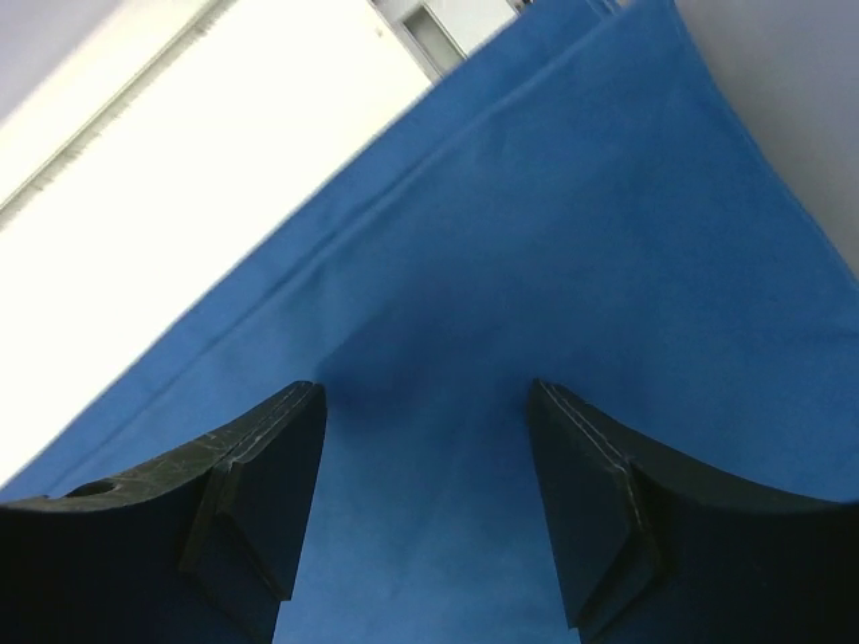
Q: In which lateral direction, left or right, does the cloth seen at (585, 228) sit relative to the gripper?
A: right
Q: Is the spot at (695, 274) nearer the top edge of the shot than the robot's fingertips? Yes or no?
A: yes
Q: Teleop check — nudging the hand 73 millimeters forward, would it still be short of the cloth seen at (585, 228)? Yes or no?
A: no
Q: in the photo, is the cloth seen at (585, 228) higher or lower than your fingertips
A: higher
